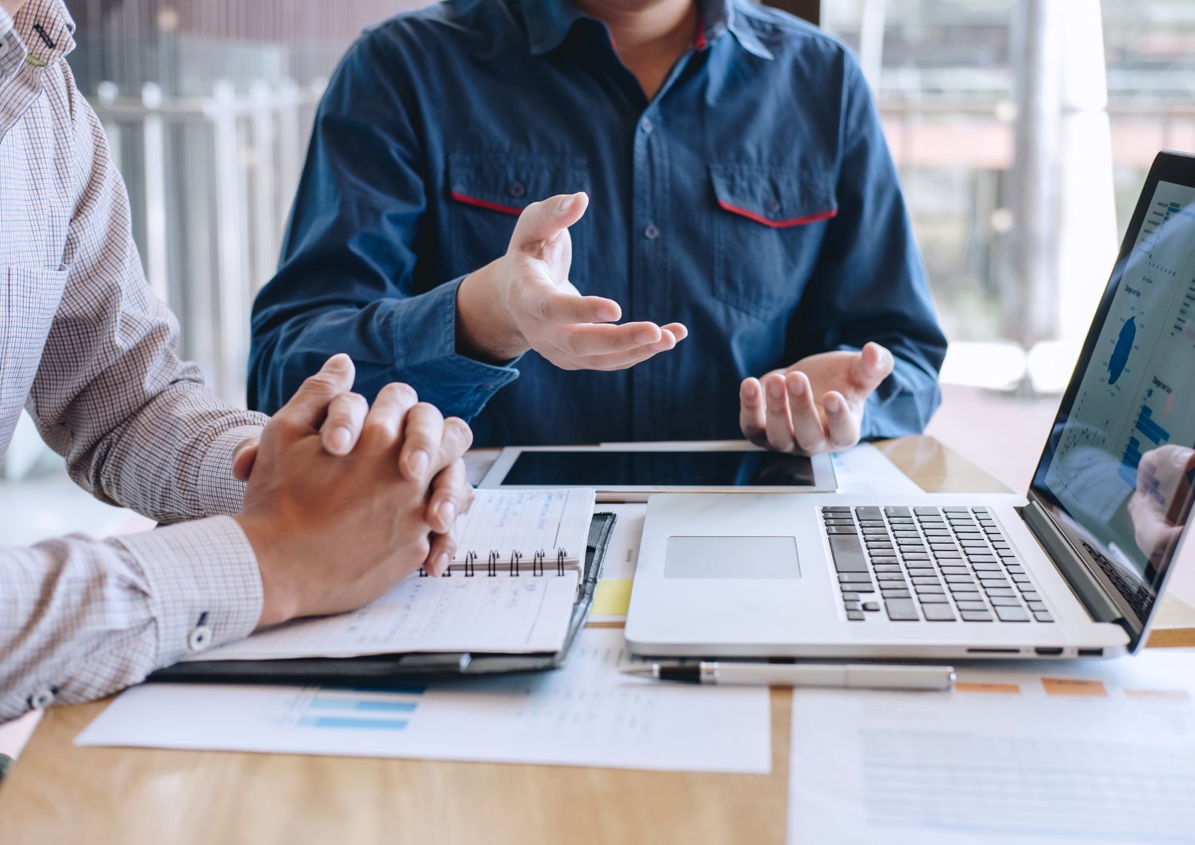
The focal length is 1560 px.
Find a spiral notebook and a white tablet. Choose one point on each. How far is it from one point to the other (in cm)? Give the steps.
Spiral notebook: at (468, 596), depth ~ 74.9 cm
White tablet: at (662, 470), depth ~ 98.2 cm
Difference across the image ~ 11.6 cm
Depth difference = 98.2 - 74.9 = 23.3 cm
Distance = sqrt(difference across the image**2 + depth difference**2) = sqrt(11.6**2 + 23.3**2) = 26.0 cm
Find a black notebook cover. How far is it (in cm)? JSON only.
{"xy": [408, 660], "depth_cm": 68.0}
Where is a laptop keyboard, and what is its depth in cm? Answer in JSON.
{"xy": [927, 565], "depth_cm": 76.0}
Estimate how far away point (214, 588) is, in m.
0.705
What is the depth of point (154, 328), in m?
0.979
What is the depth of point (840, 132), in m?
1.241
